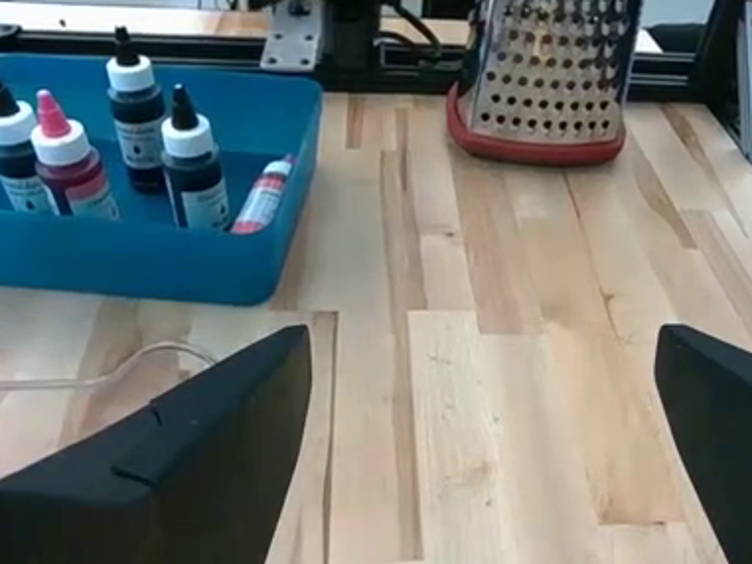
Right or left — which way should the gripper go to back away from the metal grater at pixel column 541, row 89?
Left.
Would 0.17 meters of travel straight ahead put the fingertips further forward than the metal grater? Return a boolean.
False
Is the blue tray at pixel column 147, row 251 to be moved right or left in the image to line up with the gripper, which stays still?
Right.
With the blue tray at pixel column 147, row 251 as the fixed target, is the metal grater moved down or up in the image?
Down.
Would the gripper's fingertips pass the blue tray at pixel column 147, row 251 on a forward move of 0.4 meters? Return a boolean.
True
